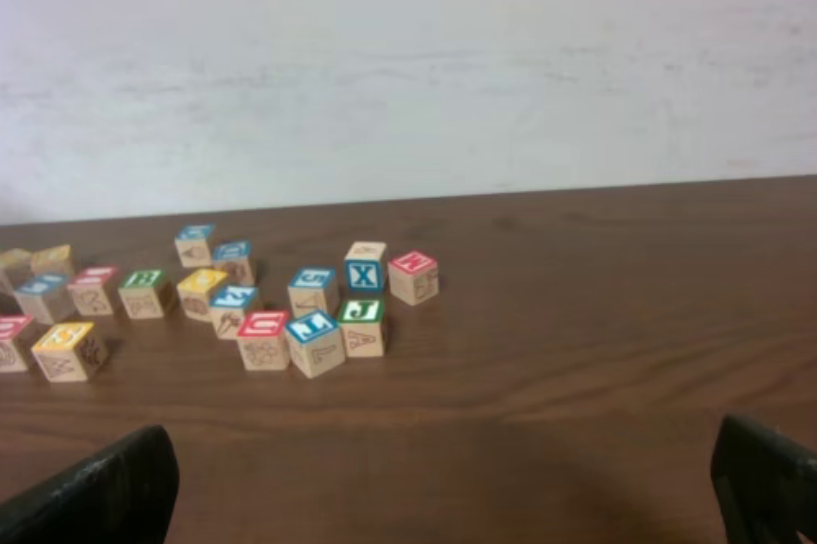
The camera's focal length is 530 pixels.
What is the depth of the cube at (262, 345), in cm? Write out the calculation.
True size: about 4.1 cm
Opposite edges: (261, 311), (263, 369)
Size in the image = sqrt((263 - 261)^2 + (369 - 311)^2) = 58 px
Distance from the camera = focal length * true size / size in the image = 530 * 4.1 / 58 = 37.5 cm
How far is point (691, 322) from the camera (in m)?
0.390
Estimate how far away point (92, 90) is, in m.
0.546
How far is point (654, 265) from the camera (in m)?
0.460
